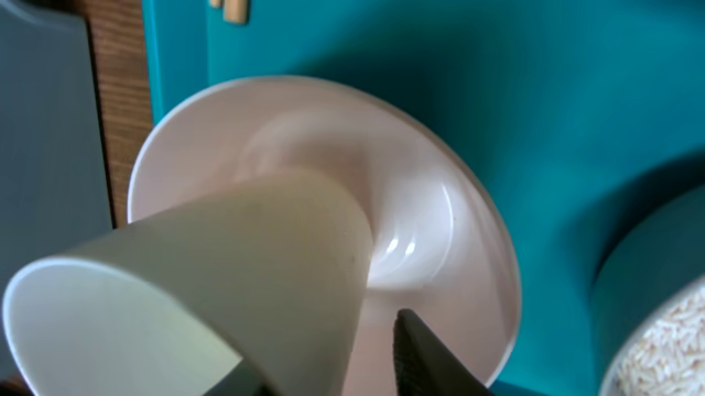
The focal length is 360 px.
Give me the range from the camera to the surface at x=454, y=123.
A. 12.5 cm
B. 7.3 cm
A. 12.5 cm
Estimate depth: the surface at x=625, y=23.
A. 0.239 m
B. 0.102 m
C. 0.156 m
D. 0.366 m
B. 0.102 m
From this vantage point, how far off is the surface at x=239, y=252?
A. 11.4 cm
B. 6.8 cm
B. 6.8 cm
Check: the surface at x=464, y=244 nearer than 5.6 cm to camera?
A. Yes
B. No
B. No
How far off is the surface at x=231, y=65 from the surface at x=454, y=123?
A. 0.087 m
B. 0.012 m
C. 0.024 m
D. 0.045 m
A. 0.087 m
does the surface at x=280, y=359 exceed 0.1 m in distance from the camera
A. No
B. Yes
A. No
